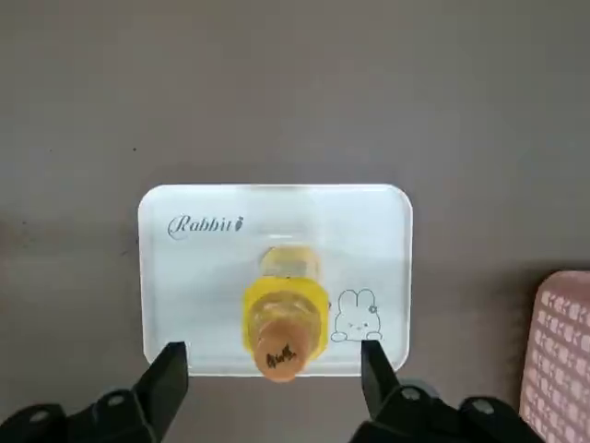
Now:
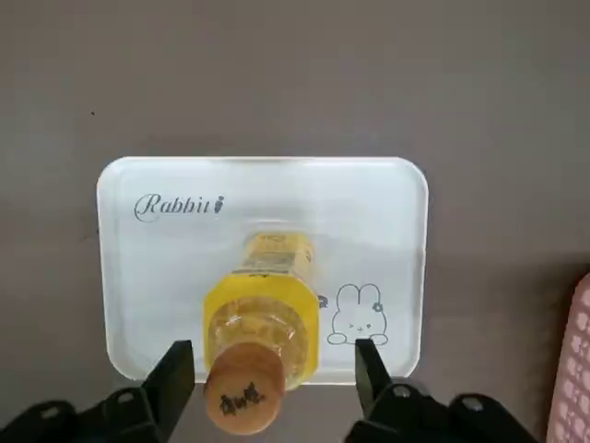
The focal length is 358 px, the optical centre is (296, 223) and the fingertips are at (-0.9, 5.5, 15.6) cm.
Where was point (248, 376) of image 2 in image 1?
[285, 340]
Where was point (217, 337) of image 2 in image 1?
[256, 319]
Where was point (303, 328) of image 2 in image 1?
[319, 315]
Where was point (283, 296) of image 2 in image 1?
[303, 292]
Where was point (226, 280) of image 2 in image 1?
[259, 280]
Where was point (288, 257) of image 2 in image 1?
[302, 265]
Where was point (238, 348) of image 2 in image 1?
[276, 323]
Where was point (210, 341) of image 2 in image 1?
[251, 323]
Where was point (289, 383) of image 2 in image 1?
[309, 351]
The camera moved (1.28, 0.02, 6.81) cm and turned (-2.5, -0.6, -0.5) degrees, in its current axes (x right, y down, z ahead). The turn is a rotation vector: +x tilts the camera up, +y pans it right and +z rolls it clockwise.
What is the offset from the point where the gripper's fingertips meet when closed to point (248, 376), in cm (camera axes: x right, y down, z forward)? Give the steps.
Match in image 1: (285, 340)
Lens distortion: small
With the camera's turn undone = (285, 340) rotated by (2.5, 0.6, 0.5) degrees = (288, 323)
Shift in y = 323 - 376 = -53 px
Pixels from centre = 323 - 223 = 100 px
Depth = (focal length * move down - pixels from centre * move ahead) / shift = (358 * 0.02 - 100 * 6.81) / (-53) = (7.16 - 681) / (-53) = -673.84 / (-53) = 12.7 cm
Right of the camera = (x - centre x) * depth / focal length = (248 - 296) * 12.7 / 358 = -1.7 cm
Down from the camera = (y - centre y) * depth / focal length = (376 - 223) * 12.7 / 358 = 5.4 cm
Offset = (right, down, depth) - fingertips = (-1.7, 5.4, 12.7) - (-0.9, 5.5, 15.6) = (-0.8, -0.1, -2.9) cm
Between the fingers? maybe
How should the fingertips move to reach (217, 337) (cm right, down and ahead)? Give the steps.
Match in image 1: (256, 319)
Lens distortion: small
With the camera's turn undone = (256, 319) rotated by (2.5, 0.6, 0.5) degrees = (259, 302)
Shift in x = 259 - 217 = 42 px
Pixels from centre = 259 - 296 = -37 px
Depth = (focal length * move right - pixels from centre * move ahead) / shift = (358 * 1.28 - (-37) * 6.81) / 42 = (458.24 - (-251.97)) / 42 = 710.21 / 42 = 16.9 cm
Right of the camera = (x - centre x) * depth / focal length = (217 - 296) * 16.9 / 358 = -3.7 cm
Down from the camera = (y - centre y) * depth / focal length = (337 - 223) * 16.9 / 358 = 5.4 cm
Offset = (right, down, depth) - fingertips = (-3.7, 5.4, 16.9) - (-0.9, 5.5, 15.6) = (-2.8, -0.1, 1.3) cm
Between the fingers? maybe
